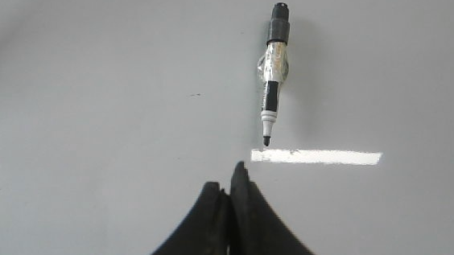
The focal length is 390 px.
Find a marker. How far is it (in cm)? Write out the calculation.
Location: (273, 68)
Edges: (257, 74), (286, 75)
Span in the image = √((286 - 257)² + (75 - 74)²) = 29 px
Actual span ≈ 2.7 cm
Distance = focal length · actual span / span in the image = 390 · 2.7 / 29 = 36.3 cm
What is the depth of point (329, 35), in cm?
39.2
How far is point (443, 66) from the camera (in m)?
0.387
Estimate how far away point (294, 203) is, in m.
0.361
